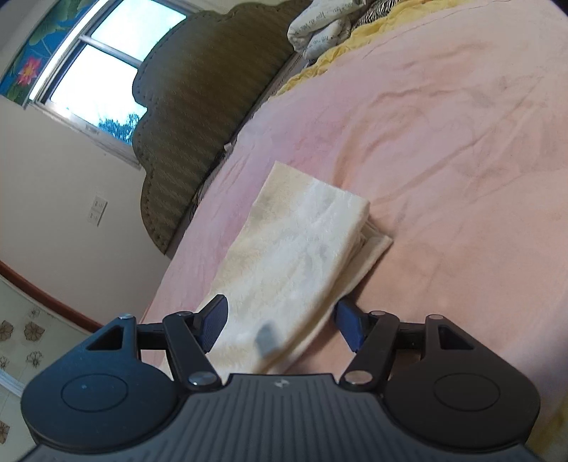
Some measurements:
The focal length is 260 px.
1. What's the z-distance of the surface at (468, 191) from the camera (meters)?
0.112 m
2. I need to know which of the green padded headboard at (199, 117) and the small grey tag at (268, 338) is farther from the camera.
The green padded headboard
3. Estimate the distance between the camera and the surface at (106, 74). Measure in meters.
1.201 m
